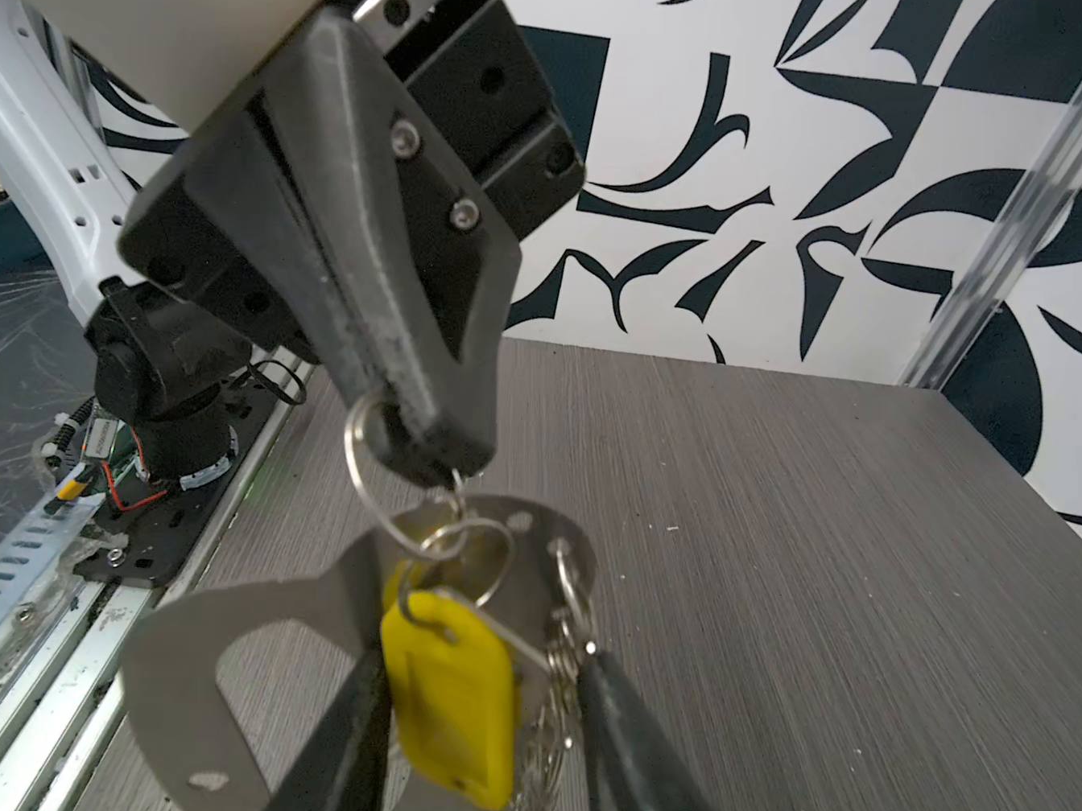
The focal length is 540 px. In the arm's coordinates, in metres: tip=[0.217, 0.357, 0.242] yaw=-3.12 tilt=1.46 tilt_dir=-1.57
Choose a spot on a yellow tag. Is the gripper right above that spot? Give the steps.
Yellow tag: at (452, 681)
Where the gripper would land: (483, 676)
Gap right in the picture ≈ -0.006 m
Gap up in the picture ≈ -0.007 m
Picture right, in the arm's axes = (cos(yaw), sin(yaw)) = (cos(-3.12), sin(-3.12)) = (-1.000, -0.022)
Picture up, in the arm's axes = (-sin(yaw), cos(yaw)) = (0.022, -1.000)
Move = gap right × picture right + gap up × picture up = -0.006 × (-1.000, -0.022) + (-0.007) × (0.022, -1.000) = (0.006, 0.007) m
Goal = tip + move = (0.217, 0.357) + (0.006, 0.007) = (0.223, 0.364) m
Distance to move = √(0.006² + 0.007²) = 0.009 m
Lined up (within 0.02 m)? 0.009 < 0.02, so yes
